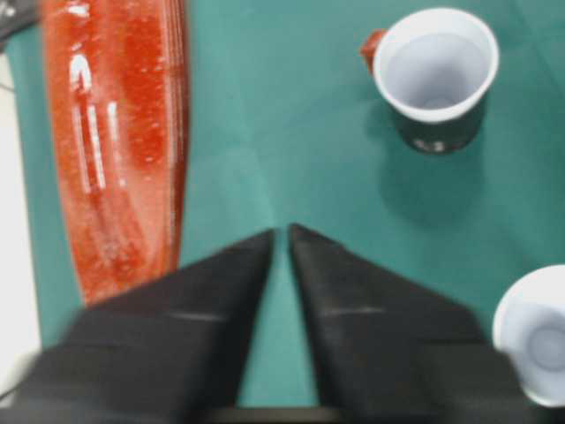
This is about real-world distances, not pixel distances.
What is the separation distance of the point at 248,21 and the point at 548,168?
0.298 m

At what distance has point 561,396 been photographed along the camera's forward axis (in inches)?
13.84

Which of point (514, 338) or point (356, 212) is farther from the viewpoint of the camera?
point (356, 212)

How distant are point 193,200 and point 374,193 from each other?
15.8 cm

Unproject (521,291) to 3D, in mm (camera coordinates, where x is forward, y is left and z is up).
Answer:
(324, -137, -40)

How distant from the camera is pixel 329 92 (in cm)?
49.2

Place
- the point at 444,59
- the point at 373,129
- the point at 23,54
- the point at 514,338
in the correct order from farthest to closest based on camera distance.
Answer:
the point at 23,54
the point at 373,129
the point at 444,59
the point at 514,338

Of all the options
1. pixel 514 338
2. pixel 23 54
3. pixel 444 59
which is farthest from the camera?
pixel 23 54

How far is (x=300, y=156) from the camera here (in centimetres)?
48.2

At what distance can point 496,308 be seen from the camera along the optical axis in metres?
0.401

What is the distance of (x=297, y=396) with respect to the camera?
0.422 m

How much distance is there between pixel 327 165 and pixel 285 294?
0.366 feet

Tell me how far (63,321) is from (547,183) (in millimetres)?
412

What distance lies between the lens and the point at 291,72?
1.672 feet

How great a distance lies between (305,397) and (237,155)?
212 millimetres

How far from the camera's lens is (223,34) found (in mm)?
546

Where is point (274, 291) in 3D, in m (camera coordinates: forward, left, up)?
(0.452, 0.004, -0.056)

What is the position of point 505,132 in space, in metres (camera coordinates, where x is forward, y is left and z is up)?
(0.436, -0.172, 0.067)

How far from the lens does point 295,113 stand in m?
0.497

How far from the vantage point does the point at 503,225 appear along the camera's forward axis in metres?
0.416

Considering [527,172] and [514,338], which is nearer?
[514,338]

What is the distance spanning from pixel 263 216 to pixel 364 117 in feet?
0.386

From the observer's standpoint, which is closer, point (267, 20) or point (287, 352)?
point (287, 352)
